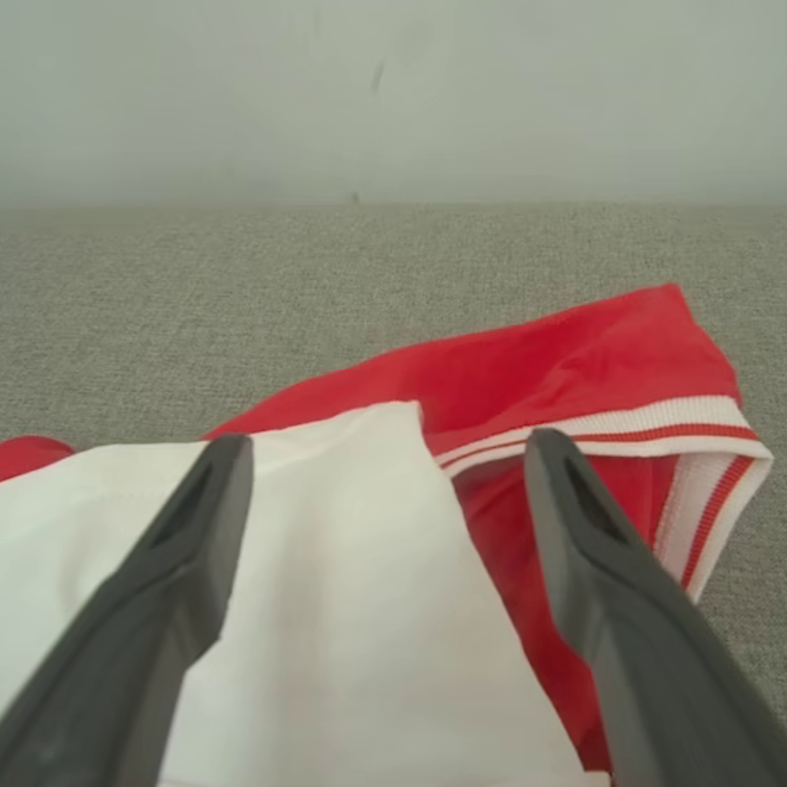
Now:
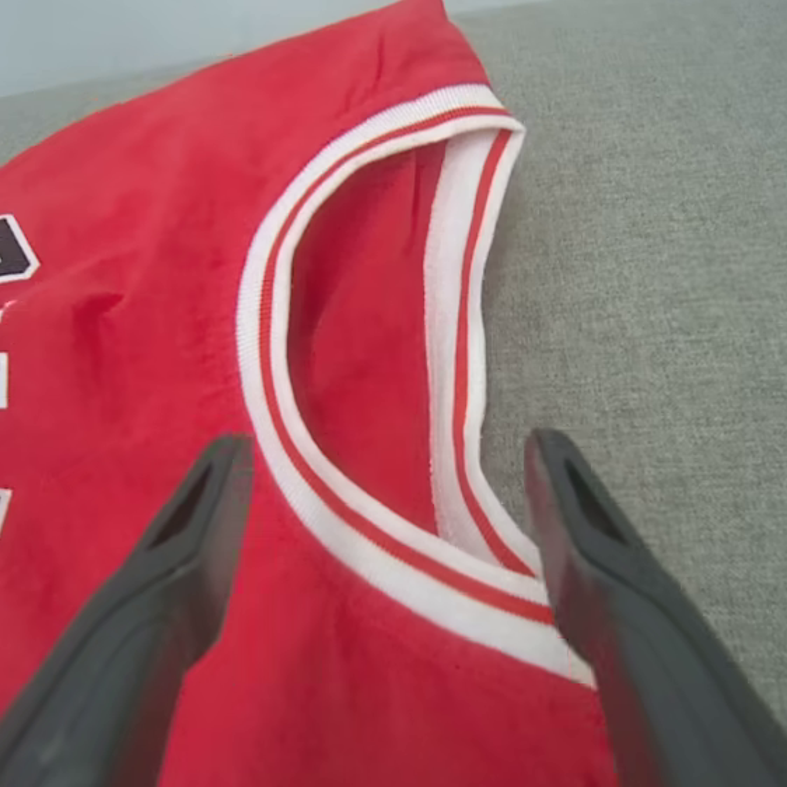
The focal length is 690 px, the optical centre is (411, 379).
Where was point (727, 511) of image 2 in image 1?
out of view
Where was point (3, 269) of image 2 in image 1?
hidden
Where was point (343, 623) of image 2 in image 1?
out of view
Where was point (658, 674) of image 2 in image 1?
on the gripper
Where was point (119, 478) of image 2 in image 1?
out of view
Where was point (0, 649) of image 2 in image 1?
out of view
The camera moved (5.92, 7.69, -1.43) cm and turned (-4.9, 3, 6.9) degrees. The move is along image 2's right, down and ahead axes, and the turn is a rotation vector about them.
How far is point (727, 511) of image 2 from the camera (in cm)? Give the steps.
Same point in image 1: out of view, so can't triangulate
Depth by eye ≈ 15.0 cm
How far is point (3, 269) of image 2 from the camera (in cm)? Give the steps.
Same point in image 1: hidden, so can't triangulate
Depth by eye ≈ 18.0 cm
